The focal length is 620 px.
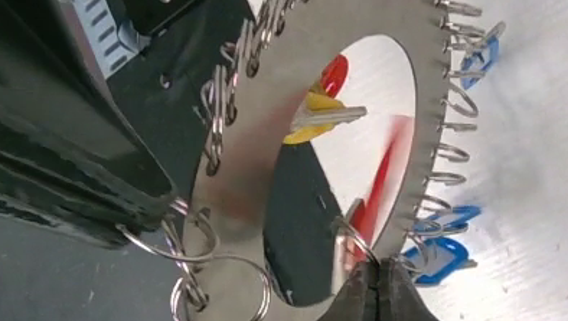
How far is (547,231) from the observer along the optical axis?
293 mm

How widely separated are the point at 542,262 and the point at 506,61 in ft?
0.337

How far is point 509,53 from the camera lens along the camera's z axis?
0.298m

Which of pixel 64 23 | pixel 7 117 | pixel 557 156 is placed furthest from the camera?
pixel 557 156

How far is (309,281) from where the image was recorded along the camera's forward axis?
14.75 inches

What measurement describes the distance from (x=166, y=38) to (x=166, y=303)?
0.177m

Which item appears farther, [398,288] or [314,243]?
[314,243]

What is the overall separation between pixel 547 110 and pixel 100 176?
0.781ft

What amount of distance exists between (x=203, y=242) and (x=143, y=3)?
0.315 m

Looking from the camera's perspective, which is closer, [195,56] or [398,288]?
[398,288]

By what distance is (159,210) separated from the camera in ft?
0.409

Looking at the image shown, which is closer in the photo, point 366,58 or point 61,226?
point 61,226

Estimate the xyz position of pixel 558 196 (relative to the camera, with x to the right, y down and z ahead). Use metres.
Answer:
(0.134, 0.017, 0.288)

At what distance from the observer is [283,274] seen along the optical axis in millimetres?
384

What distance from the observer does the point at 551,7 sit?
11.21 inches

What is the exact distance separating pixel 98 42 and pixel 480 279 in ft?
0.987

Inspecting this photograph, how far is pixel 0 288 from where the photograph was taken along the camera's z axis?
54.0 centimetres

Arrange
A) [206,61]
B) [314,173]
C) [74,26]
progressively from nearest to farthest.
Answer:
[314,173]
[206,61]
[74,26]

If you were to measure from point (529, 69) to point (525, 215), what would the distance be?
0.237 ft

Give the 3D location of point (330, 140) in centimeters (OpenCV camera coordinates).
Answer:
(2.8, -1.1, 35.8)

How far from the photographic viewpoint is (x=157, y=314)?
447 millimetres

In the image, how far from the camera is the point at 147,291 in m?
0.449

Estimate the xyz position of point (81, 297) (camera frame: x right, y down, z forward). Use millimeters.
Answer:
(-149, 103, 488)
